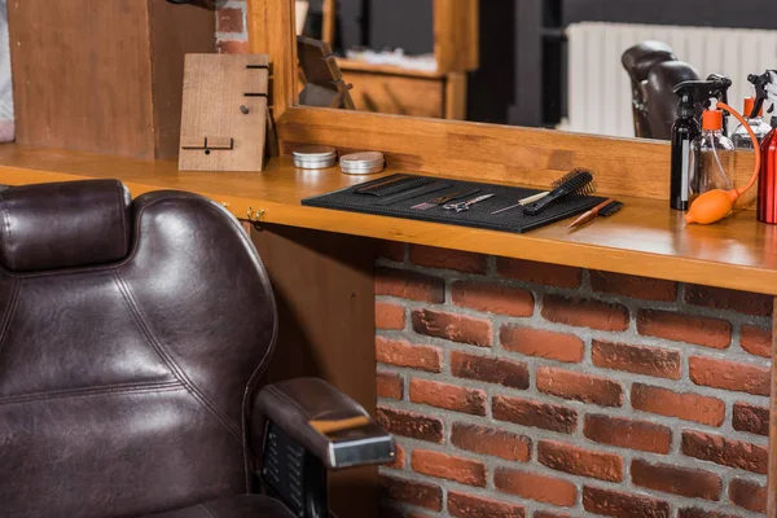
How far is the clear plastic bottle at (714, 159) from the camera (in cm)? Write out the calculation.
Opposite edges: (711, 107), (711, 190)
Physical size across the line of sight ≈ 16.3 cm
Size in pixels = 190 − 107 = 83 px
Focal length ≈ 1300 px
Distance = focal length × physical size ÷ size in pixels = 1300 × 16.3 ÷ 83 = 255.3 cm
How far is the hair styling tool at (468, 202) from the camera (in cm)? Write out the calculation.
Opposite edges: (444, 208), (494, 195)
Physical size across the line of sight ≈ 10.5 cm
Size in pixels = √((494 − 444)² + (208 − 195)²) = 52 px
Distance = focal length × physical size ÷ size in pixels = 1300 × 10.5 ÷ 52 = 262.5 cm
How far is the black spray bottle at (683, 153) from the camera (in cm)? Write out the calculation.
Opposite edges: (692, 86), (674, 209)
Physical size across the line of sight ≈ 24.1 cm
Size in pixels = √((692 − 674)² + (209 − 86)²) = 124 px
Distance = focal length × physical size ÷ size in pixels = 1300 × 24.1 ÷ 124 = 252.7 cm
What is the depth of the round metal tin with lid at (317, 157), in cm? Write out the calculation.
Opposite edges: (292, 157), (337, 157)
Physical size across the line of sight ≈ 10.4 cm
Size in pixels = 337 − 292 = 45 px
Distance = focal length × physical size ÷ size in pixels = 1300 × 10.4 ÷ 45 = 300.4 cm
